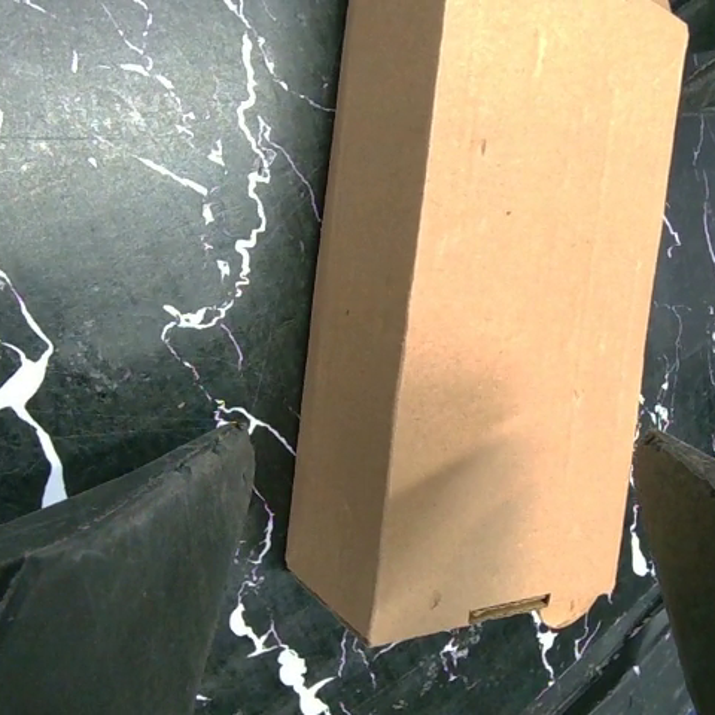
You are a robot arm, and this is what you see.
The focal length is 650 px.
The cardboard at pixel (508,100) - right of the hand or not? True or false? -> true
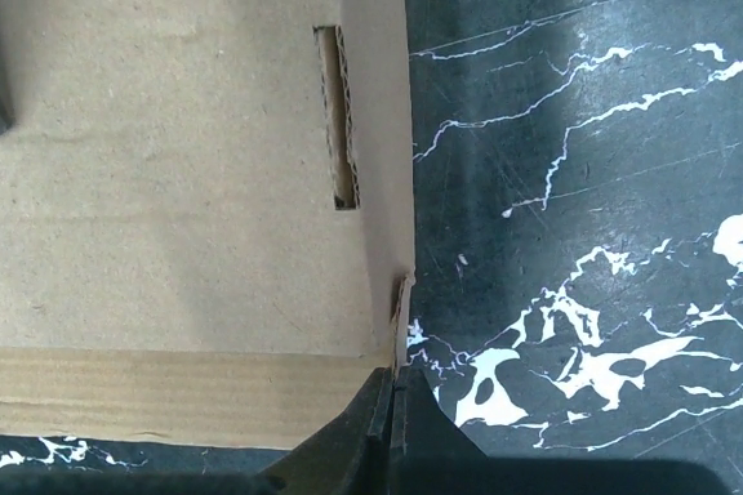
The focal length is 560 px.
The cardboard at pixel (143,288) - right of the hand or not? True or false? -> false
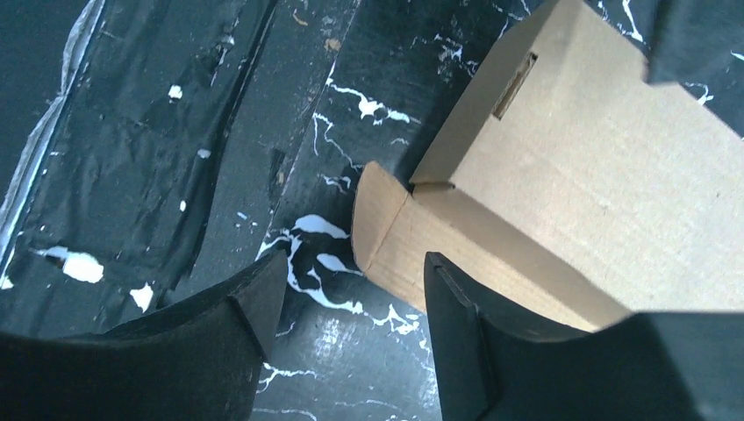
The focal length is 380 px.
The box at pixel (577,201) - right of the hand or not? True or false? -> true
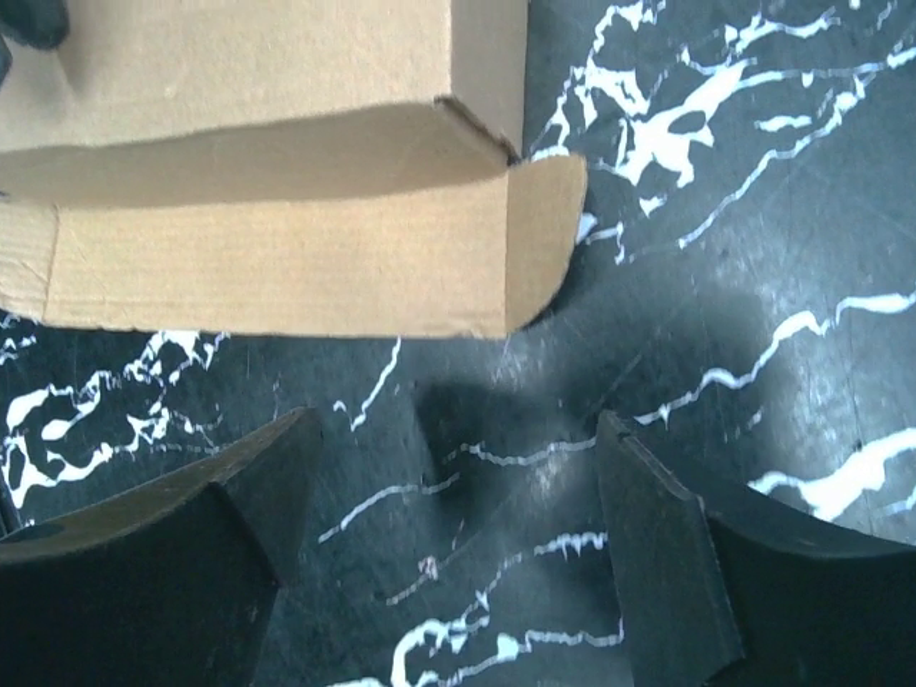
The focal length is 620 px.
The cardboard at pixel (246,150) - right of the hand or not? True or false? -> false
